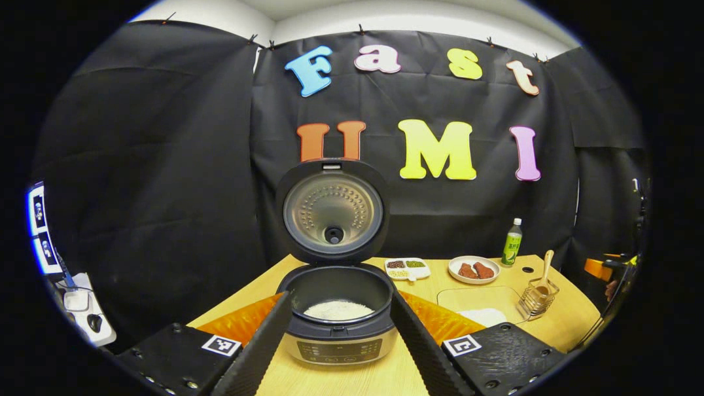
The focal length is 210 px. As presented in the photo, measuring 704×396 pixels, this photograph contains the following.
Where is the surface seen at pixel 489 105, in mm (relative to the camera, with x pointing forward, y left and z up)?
(740, -656, 511)

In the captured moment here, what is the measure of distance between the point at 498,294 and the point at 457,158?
63.2cm

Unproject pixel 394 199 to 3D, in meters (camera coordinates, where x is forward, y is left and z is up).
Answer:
(0.860, -0.177, -0.009)

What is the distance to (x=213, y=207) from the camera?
734mm

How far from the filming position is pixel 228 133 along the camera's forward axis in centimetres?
77.7

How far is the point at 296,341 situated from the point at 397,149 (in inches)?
32.53

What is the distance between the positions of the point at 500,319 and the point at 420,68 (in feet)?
3.697

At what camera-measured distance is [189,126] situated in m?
0.601

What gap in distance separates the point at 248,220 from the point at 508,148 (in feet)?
4.154

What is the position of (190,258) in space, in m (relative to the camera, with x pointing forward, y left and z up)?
(0.618, 0.648, -0.270)

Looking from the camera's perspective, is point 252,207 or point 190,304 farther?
point 252,207

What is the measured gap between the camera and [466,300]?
0.444 metres

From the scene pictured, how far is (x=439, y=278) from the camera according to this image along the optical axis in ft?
1.939

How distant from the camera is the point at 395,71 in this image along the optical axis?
0.806 metres

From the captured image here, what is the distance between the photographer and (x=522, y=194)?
2.404 feet

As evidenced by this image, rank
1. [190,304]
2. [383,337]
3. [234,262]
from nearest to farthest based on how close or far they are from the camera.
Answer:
1. [383,337]
2. [190,304]
3. [234,262]

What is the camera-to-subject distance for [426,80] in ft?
2.601

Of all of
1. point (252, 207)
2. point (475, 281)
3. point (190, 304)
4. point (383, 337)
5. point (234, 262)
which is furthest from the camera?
point (252, 207)

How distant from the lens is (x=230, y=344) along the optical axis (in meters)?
0.058

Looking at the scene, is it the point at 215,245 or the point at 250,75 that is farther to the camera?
the point at 250,75

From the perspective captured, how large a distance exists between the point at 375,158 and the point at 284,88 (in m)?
0.624

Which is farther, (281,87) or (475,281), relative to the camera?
(281,87)

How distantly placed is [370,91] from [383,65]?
195 mm
